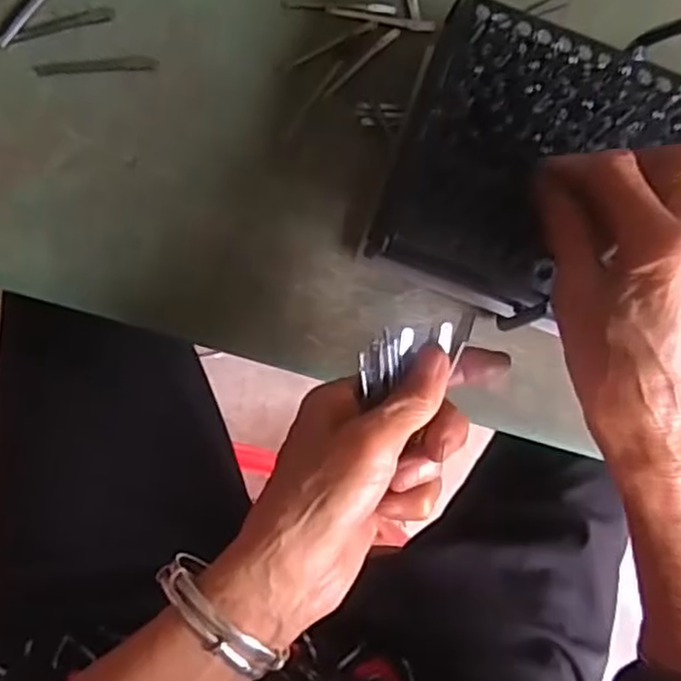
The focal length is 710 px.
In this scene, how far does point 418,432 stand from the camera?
1.067 feet

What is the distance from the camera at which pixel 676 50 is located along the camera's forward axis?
1.581ft

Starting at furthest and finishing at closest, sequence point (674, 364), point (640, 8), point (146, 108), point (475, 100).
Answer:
1. point (640, 8)
2. point (146, 108)
3. point (475, 100)
4. point (674, 364)

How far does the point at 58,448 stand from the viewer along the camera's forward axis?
0.438 meters

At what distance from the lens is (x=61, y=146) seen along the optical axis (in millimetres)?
404

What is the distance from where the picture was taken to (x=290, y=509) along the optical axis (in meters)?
0.282

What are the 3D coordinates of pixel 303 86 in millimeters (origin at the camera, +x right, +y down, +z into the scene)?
(-23, -151, 428)

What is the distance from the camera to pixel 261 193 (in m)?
0.421

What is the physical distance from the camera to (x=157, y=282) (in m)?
0.409

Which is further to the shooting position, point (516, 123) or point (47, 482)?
point (47, 482)

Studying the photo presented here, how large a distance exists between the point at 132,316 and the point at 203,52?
6.38 inches

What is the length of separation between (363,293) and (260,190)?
0.086m

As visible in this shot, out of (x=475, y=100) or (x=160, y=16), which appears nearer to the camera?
(x=475, y=100)

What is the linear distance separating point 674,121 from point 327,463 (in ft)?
0.844

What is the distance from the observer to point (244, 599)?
27.7 cm

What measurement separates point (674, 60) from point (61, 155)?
1.295 ft

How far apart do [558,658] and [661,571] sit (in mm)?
188

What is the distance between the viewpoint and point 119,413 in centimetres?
43.7

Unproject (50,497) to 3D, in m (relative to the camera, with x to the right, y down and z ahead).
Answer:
(-0.179, 0.097, 0.430)

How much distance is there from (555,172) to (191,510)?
288 millimetres

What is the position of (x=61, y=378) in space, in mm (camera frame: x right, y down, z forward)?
(-179, 24, 446)

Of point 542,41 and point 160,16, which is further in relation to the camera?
point 160,16

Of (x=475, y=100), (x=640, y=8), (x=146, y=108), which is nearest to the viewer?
(x=475, y=100)
